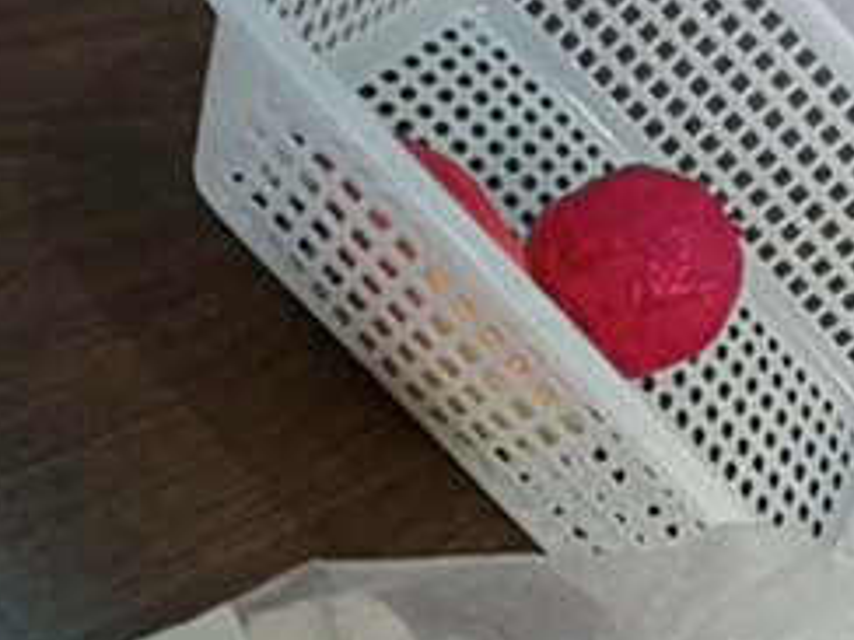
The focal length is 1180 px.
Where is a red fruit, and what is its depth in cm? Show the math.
Position in the image: (642, 260)
Endpoints: (581, 189), (715, 337)
Size in the image = √((715 - 581)² + (337 - 189)²) = 200 px
Actual size ≈ 6.5 cm
Distance from the camera = focal length × actual size / size in the image = 1180 × 6.5 / 200 = 38.4 cm
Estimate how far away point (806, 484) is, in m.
0.465
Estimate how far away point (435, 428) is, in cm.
36.3
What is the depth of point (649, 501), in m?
0.305
